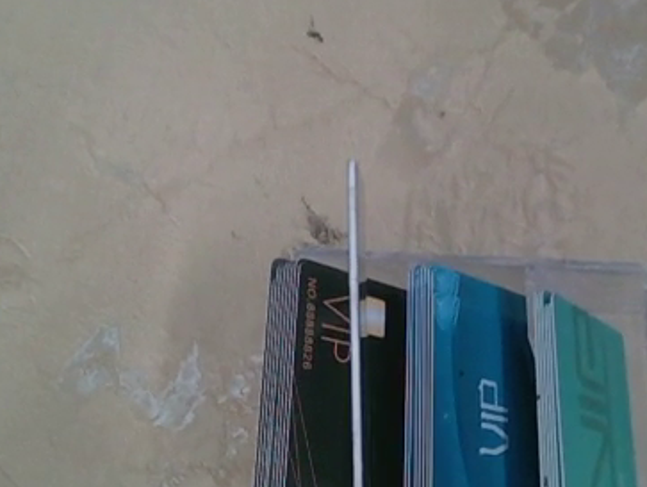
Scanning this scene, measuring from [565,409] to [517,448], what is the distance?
0.019 meters

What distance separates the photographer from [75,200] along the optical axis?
300mm

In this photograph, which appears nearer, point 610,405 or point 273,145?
point 610,405

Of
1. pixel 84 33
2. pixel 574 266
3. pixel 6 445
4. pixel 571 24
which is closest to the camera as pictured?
pixel 574 266

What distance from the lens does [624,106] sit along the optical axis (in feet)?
0.871

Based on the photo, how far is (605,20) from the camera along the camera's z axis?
0.282 meters

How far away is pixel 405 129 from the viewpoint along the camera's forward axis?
0.281m

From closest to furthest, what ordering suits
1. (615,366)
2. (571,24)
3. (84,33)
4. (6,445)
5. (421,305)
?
1. (421,305)
2. (615,366)
3. (6,445)
4. (571,24)
5. (84,33)

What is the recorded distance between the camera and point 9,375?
0.900ft

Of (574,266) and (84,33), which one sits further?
(84,33)

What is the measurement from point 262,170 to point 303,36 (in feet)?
0.217

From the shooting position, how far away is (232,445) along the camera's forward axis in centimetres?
24.5

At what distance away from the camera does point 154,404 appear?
0.845ft

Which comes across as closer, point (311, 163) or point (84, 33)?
point (311, 163)

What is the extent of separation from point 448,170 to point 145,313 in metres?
0.130

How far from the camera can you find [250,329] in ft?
0.858

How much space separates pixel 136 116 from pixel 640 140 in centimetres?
20.8

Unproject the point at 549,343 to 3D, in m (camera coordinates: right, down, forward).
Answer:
(0.061, 0.027, 0.184)

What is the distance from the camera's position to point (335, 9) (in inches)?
12.26

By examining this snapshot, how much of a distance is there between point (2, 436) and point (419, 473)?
0.575 ft

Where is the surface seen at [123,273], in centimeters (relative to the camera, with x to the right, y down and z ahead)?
(-8.0, 1.2, 28.2)

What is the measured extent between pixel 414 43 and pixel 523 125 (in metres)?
0.060

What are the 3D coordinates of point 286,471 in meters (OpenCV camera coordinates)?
(-0.009, 0.055, 0.165)
